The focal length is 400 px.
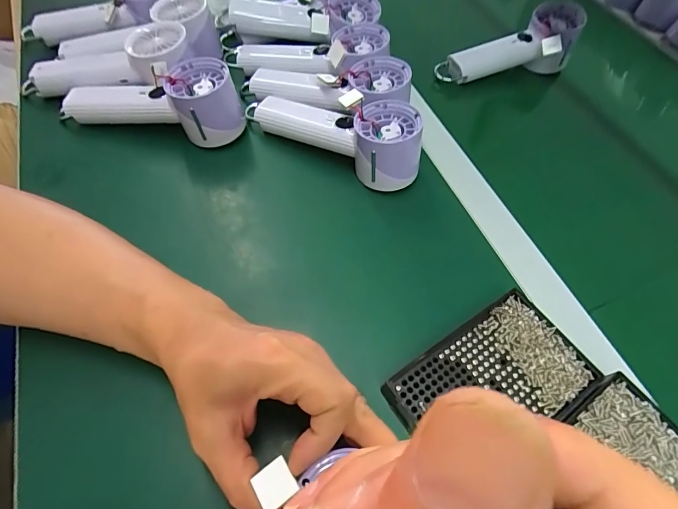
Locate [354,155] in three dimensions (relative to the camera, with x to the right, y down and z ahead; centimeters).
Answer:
(1.5, -9.6, 38.6)

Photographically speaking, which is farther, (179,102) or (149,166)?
(149,166)

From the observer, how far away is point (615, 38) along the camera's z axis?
1.960 feet

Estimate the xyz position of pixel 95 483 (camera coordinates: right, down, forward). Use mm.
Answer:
(-165, 155, 268)

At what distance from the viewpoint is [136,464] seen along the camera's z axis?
269mm

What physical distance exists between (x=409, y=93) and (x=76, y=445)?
0.404 m

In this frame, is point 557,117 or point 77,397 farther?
point 557,117

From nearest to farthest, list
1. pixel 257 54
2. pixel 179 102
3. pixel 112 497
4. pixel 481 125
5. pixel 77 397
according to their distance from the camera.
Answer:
pixel 112 497, pixel 77 397, pixel 179 102, pixel 257 54, pixel 481 125

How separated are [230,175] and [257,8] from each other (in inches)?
8.20

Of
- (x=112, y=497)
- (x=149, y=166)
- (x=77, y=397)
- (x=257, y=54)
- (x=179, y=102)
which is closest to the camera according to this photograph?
(x=112, y=497)

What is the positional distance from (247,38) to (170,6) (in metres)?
0.085

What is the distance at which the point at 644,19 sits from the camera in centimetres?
59.0

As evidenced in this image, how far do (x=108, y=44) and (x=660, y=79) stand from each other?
0.797m

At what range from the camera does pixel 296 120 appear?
0.399 metres

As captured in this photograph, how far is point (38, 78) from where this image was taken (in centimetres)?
42.0

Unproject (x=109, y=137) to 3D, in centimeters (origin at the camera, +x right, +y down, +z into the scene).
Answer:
(-24.1, -12.2, 41.6)

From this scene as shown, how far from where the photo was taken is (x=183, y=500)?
252 millimetres

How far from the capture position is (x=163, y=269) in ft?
0.949

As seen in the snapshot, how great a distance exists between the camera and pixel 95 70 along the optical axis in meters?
0.420

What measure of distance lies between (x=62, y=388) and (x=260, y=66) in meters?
0.378

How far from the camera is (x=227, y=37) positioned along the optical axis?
19.28 inches

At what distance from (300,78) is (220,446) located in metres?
0.373

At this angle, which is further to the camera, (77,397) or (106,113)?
(106,113)
